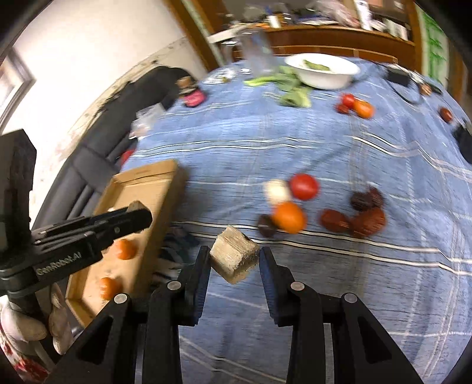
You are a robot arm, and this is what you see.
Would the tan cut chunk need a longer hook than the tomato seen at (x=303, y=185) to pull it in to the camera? no
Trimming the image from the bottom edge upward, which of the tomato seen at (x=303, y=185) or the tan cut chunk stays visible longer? the tomato
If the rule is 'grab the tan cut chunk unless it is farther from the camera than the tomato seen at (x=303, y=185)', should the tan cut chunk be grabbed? yes
